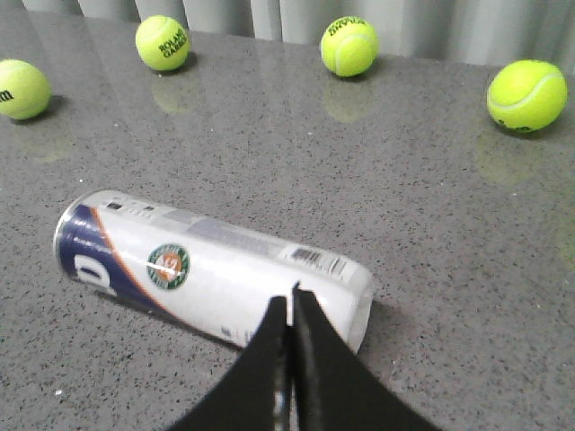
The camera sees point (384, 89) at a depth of 53 centimetres.
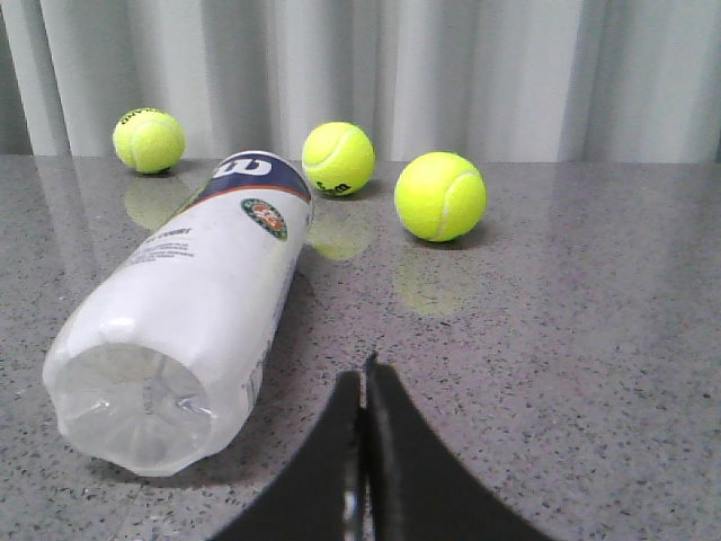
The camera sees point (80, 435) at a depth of 20 centimetres.
